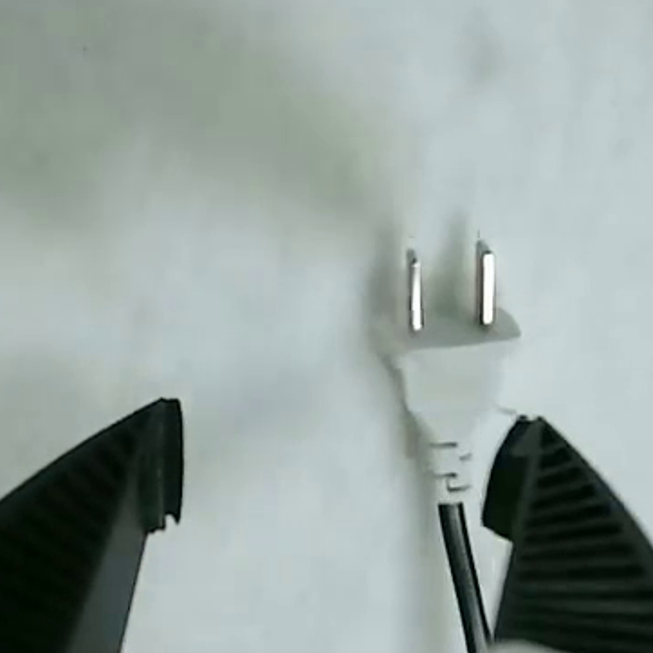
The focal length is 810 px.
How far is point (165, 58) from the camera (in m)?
0.139
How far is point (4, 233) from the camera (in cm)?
15.3
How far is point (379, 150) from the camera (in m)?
0.144
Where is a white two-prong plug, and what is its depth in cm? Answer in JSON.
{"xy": [446, 356], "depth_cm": 16.0}
